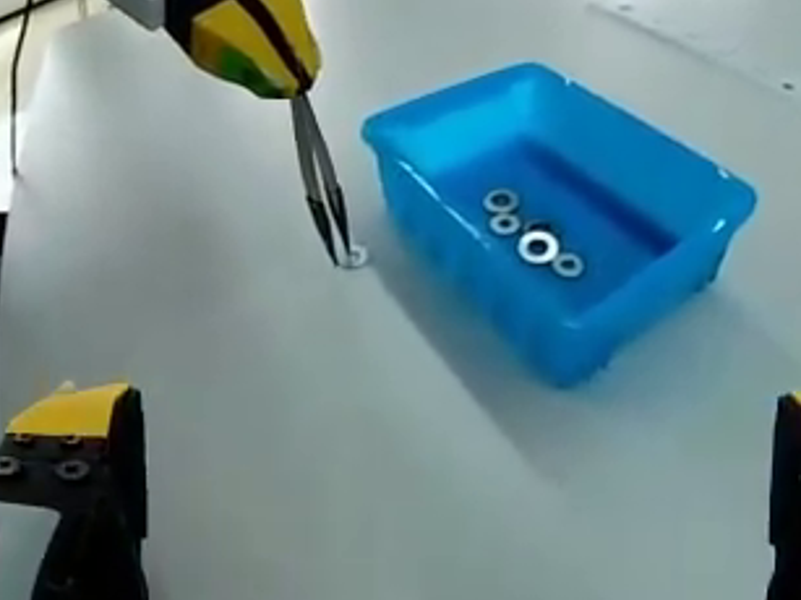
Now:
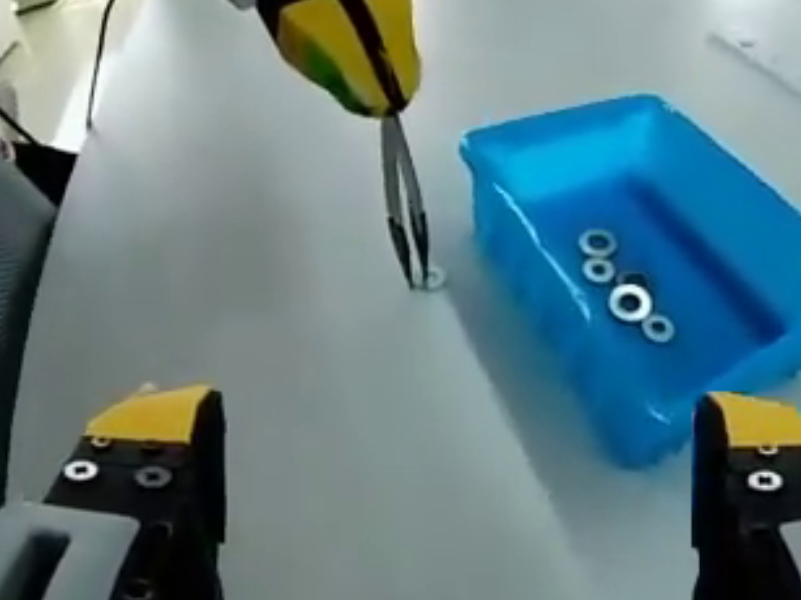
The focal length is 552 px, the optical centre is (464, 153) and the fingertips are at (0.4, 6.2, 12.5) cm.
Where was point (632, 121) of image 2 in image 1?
[518, 89]
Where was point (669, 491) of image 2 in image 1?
[603, 405]
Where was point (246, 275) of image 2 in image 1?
[180, 289]
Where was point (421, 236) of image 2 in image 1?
[340, 212]
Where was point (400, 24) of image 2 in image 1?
[296, 18]
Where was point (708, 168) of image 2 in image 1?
[593, 120]
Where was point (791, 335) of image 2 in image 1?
[684, 247]
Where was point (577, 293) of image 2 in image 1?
[488, 246]
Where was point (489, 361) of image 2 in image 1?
[418, 320]
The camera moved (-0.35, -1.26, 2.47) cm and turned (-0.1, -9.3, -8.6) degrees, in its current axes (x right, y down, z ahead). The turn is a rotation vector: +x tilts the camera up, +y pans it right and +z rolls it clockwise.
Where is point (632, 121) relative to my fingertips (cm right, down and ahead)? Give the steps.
In image 1: (518, 89)
Lens distortion: small
Corrected for the turn = (518, 89) rotated by (0.1, 9.3, 8.6) degrees = (620, 102)
Parallax in y = 102 - 121 = -19 px
Pixels from centre = 102 - 153 = -51 px
Depth = (focal length * move down - pixels from centre * move ahead) / parallax = (552 * (-1.26) - (-51) * 2.47) / (-19) = (-695.52 - (-125.97)) / (-19) = -569.55 / (-19) = 30.0 cm
Right of the camera: about 9.4 cm
Down from the camera: about -1.8 cm
Offset = (right, down, depth) - fingertips = (9.4, -1.8, 30.0) - (0.4, 6.2, 12.5) = (9.0, -8.0, 17.5) cm
Between the fingers? no
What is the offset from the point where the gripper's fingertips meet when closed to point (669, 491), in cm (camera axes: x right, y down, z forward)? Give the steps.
In image 1: (603, 405)
Lens distortion: too large to triangulate
Depth: about 16.6 cm
Right of the camera: about 7.6 cm
Down from the camera: about 12.5 cm
Offset = (right, down, depth) - fingertips = (7.6, 12.5, 16.6) - (0.4, 6.2, 12.5) = (7.2, 6.3, 4.1) cm
Between the fingers? no
